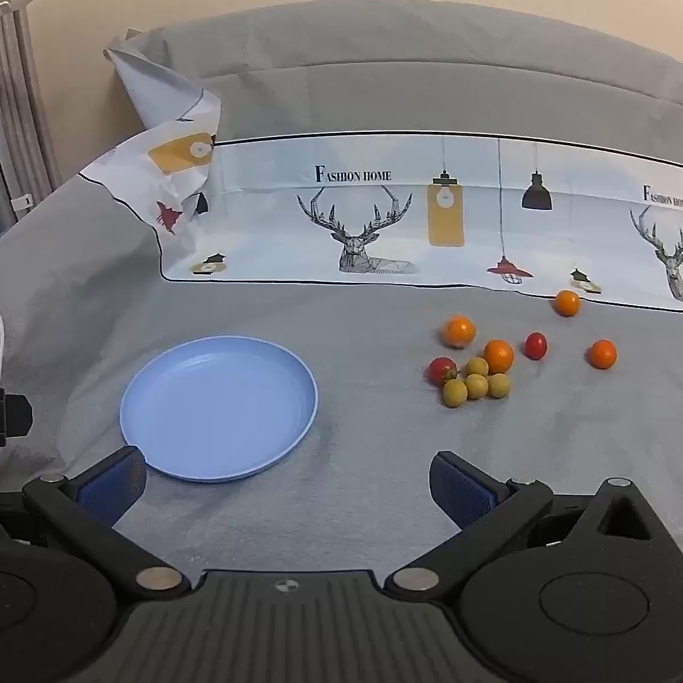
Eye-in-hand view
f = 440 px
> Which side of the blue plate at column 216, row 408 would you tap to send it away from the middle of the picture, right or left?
Right
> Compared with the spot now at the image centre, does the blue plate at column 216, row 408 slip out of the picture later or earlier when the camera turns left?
Later
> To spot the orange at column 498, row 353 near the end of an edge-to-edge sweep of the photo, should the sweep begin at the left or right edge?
Left
